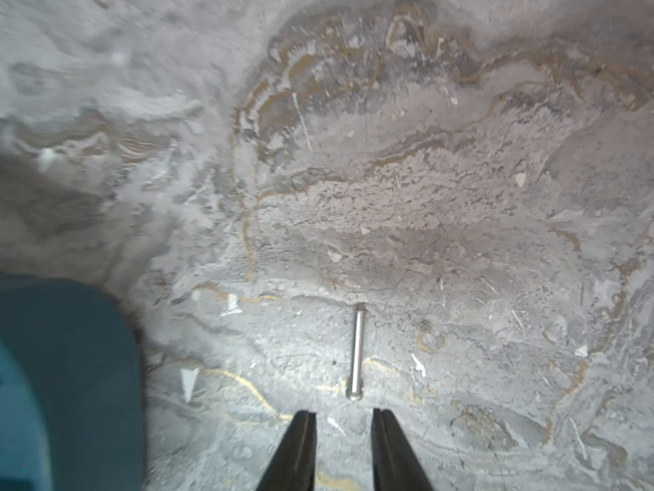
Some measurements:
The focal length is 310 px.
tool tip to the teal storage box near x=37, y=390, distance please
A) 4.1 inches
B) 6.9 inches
A) 4.1 inches
